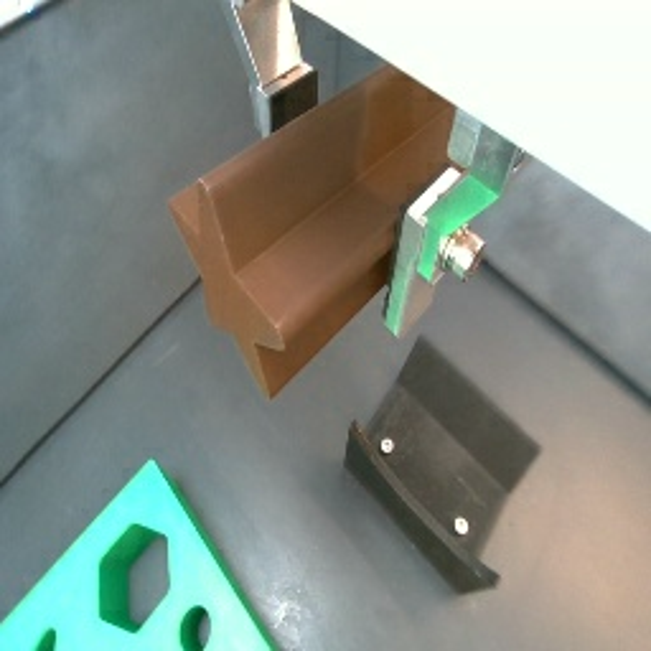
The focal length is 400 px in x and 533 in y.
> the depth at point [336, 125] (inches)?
4.7
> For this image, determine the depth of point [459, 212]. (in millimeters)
106
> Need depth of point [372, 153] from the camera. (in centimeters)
13.4
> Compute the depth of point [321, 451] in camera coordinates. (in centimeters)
35.6
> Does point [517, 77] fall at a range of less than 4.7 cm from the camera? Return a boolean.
False
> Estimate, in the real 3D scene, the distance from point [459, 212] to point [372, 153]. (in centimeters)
4.0
